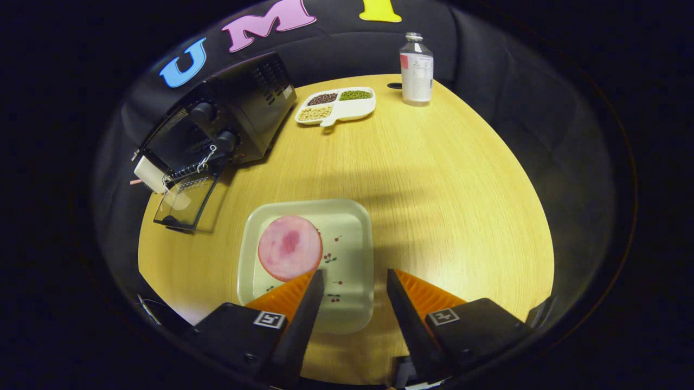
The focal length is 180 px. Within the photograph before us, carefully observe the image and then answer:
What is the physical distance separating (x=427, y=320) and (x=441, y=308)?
17mm

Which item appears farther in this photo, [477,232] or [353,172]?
[353,172]

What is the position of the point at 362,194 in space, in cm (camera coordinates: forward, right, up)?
(21.0, 1.3, 1.1)

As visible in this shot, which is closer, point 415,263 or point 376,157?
point 415,263

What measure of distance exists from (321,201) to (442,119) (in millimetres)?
271

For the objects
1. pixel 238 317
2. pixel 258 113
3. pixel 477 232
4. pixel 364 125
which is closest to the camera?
pixel 238 317

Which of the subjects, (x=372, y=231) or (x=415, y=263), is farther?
(x=372, y=231)

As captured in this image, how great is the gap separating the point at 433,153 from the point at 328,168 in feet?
0.494

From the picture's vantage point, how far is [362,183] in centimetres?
21.7

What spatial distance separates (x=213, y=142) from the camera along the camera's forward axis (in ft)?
0.625

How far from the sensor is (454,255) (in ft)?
0.496

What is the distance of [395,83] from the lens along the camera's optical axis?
0.373 metres

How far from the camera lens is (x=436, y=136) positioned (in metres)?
0.239

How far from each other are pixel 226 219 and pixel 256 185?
3.21 inches

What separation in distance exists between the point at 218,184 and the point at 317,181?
22.4 centimetres

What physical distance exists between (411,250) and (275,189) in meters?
0.200

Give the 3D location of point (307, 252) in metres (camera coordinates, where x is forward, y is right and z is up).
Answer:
(0.177, -0.047, -0.061)

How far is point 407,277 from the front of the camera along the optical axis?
0.121 m

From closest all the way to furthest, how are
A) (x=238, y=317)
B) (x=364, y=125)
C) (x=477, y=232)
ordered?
1. (x=238, y=317)
2. (x=477, y=232)
3. (x=364, y=125)

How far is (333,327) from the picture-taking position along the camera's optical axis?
5.18 inches

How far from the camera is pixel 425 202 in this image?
0.188 meters

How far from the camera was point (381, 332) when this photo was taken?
0.124 metres

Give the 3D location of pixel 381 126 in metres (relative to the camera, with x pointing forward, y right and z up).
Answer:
(0.271, 0.050, 0.146)
